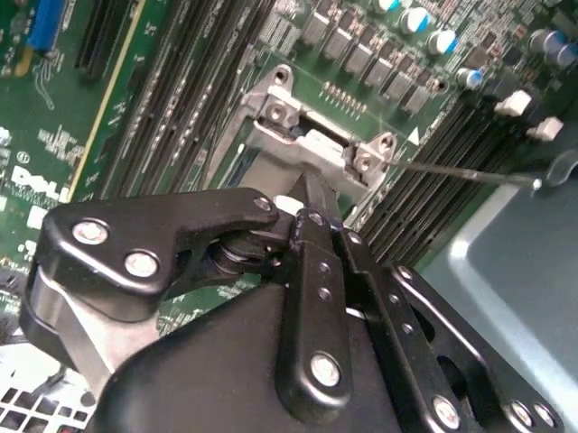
Question: Report the depth value at the socket at pixel [299, 149]. Use a full sentence.
Answer: The camera sees the socket at pixel [299, 149] at a depth of 15.8 centimetres.

Question: Quick one: depth of the spot at [500, 75]? Use a full sentence.
Answer: From the viewpoint of this photo, the spot at [500, 75] is 14.7 centimetres away.

Question: The spot at [463, 385] is how far from the socket at pixel [299, 149]? Use a full sentence.
Answer: The segment joining the socket at pixel [299, 149] and the spot at [463, 385] has a length of 10.7 centimetres.

Question: How far back from the lens is the spot at [462, 161]? Use a full sentence.
Answer: The spot at [462, 161] lies at roughly 17.2 centimetres from the camera.

Question: I'd like the distance from the camera to the spot at [31, 42]. Use a full sentence.
Answer: The depth of the spot at [31, 42] is 13.1 centimetres.

Question: From where this photo was taken, how far away is the spot at [463, 385]? Use a full sentence.
Answer: The spot at [463, 385] lies at roughly 9.4 centimetres from the camera.

Question: The spot at [362, 334] nearer to the lens than the spot at [388, 63]?
Answer: yes

